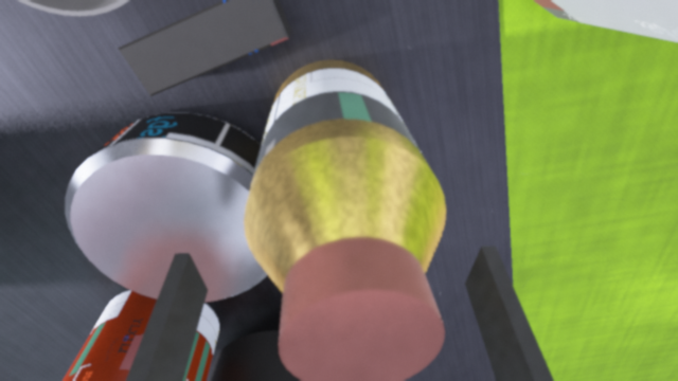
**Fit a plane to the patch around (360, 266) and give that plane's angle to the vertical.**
0 degrees

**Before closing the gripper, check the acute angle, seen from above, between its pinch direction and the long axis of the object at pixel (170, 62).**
20 degrees

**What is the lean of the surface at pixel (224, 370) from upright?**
5 degrees

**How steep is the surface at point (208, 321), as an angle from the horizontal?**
90 degrees

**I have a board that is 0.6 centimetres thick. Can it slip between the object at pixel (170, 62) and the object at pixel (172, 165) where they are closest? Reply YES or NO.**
YES

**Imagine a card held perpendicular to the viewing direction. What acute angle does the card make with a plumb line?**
57 degrees

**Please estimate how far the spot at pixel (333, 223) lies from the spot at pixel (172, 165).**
8.1 centimetres

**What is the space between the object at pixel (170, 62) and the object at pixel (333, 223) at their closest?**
1.4 centimetres

